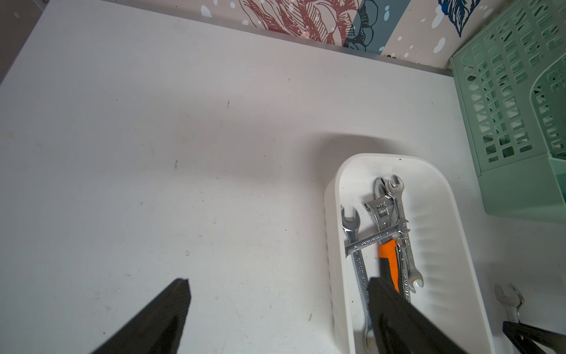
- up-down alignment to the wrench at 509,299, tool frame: 8.2 inches down.
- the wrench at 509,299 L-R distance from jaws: 13.7 inches right.
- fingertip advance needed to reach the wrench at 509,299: 4.9 inches.
